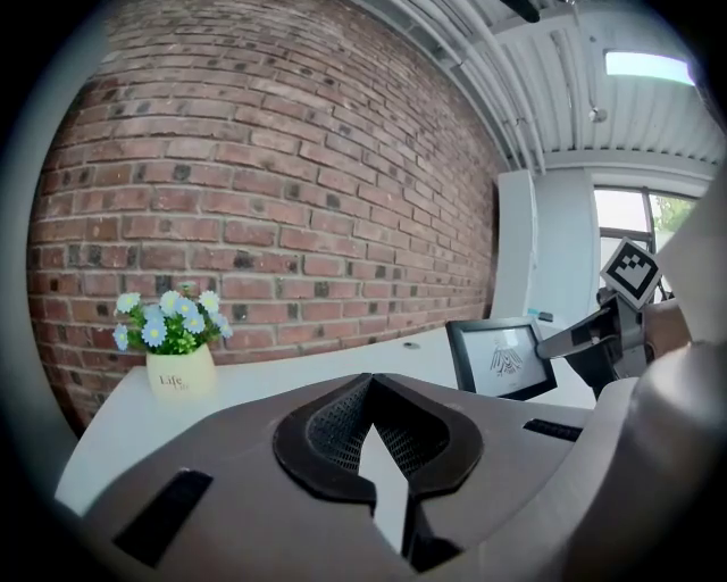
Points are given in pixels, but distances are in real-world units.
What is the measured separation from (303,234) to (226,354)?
1.082 feet

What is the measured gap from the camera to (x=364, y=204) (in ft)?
1.525

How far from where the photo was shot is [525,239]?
36.89 inches

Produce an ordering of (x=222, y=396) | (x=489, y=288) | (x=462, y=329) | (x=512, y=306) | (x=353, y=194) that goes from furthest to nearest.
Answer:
(x=489, y=288) → (x=512, y=306) → (x=353, y=194) → (x=222, y=396) → (x=462, y=329)

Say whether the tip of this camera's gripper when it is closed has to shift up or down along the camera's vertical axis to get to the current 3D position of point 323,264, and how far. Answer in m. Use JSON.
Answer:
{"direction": "up", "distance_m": 0.121}

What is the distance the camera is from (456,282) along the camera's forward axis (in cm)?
85.0

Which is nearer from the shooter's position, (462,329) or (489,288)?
(462,329)

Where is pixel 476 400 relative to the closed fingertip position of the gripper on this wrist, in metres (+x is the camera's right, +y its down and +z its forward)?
(0.044, -0.001, -0.044)

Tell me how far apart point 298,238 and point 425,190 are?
538mm

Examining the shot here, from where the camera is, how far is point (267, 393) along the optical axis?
25.2cm

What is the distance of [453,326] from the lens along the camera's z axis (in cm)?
19.0

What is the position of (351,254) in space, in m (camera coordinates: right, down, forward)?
(-0.045, -0.102, 0.467)

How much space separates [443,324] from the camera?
2.733 feet

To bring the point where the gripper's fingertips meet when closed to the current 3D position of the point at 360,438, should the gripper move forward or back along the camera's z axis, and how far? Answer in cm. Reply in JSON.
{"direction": "back", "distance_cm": 2.2}

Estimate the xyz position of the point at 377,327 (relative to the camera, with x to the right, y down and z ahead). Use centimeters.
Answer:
(3.3, 12.4, 56.4)

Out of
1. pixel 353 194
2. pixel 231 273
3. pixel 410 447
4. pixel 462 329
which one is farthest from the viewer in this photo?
pixel 353 194

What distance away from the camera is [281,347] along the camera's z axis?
0.387 meters

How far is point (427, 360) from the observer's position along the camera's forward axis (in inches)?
17.44

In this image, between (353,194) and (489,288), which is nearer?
(353,194)

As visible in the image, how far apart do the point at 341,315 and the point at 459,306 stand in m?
0.744

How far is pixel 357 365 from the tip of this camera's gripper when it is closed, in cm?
31.2

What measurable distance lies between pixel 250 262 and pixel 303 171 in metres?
0.249

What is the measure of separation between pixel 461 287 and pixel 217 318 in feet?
3.392

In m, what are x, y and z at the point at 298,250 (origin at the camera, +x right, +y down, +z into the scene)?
(-0.164, -0.095, 0.384)

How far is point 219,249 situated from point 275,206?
0.495ft

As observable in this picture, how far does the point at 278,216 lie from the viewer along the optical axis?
0.343 m
